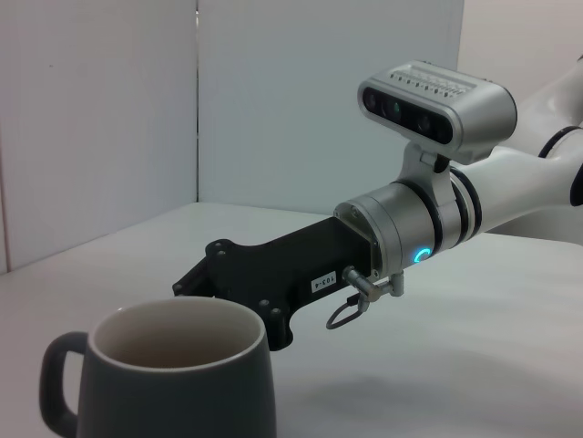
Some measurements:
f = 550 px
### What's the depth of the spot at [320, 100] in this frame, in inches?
I'd estimate 32.1 inches.

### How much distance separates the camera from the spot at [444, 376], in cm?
Approximately 39.6 centimeters.

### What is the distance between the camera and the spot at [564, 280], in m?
About 0.609 meters from the camera.

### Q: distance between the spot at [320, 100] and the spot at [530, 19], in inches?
roughly 47.7 inches

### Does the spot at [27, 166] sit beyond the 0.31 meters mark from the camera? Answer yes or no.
Yes

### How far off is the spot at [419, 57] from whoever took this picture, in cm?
The spot at [419, 57] sits about 76.0 centimeters away.

